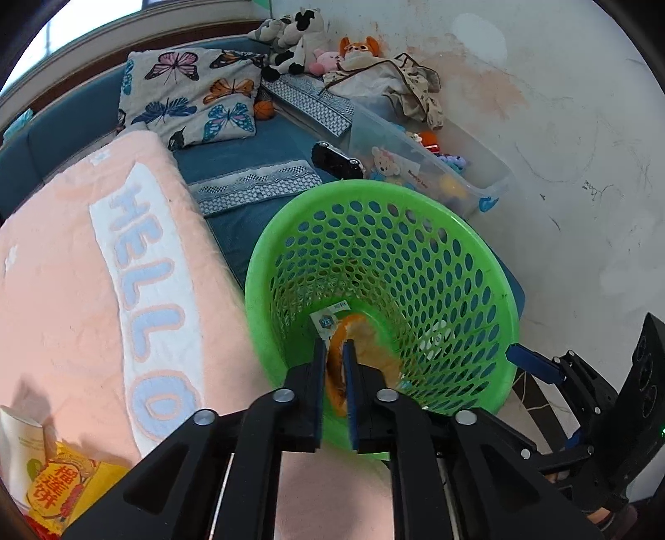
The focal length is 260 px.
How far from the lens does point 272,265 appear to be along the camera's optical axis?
200mm

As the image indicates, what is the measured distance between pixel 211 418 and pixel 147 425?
0.123 m

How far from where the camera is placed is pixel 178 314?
0.170m

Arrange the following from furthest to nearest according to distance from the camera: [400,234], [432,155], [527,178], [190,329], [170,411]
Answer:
[527,178] → [432,155] → [400,234] → [190,329] → [170,411]

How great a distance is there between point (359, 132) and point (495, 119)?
41.8 centimetres

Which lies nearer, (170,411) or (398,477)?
(398,477)

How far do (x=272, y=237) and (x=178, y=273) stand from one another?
0.086m

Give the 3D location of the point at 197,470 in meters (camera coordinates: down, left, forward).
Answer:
(0.048, 0.034, 0.046)

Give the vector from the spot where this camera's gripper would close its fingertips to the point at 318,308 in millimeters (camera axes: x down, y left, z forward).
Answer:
(5, 20, 255)

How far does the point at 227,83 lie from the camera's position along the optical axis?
70.9 centimetres

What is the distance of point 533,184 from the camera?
1.742 feet

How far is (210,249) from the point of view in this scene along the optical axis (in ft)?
0.670

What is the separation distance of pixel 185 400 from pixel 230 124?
0.917 metres

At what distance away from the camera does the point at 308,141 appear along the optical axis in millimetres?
827

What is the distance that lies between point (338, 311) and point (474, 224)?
26.05 inches

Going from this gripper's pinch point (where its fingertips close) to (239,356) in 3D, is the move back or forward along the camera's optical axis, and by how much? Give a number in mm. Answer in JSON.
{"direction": "forward", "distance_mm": 35}

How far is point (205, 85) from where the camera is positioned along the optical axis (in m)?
0.656

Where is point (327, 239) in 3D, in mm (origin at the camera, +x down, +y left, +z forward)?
(-51, 5, 298)

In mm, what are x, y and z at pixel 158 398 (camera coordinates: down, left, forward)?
(82, 123, 136)

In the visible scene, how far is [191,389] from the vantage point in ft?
0.481

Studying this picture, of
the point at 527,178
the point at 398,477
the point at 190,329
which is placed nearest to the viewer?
the point at 398,477

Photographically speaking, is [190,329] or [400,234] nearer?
[190,329]

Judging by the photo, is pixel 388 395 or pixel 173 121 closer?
pixel 388 395

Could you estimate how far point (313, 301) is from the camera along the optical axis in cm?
38.8

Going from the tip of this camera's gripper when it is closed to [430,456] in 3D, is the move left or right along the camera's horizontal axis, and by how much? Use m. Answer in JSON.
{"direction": "right", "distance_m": 0.026}

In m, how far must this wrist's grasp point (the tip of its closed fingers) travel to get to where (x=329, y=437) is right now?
0.065

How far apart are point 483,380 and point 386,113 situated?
758 mm
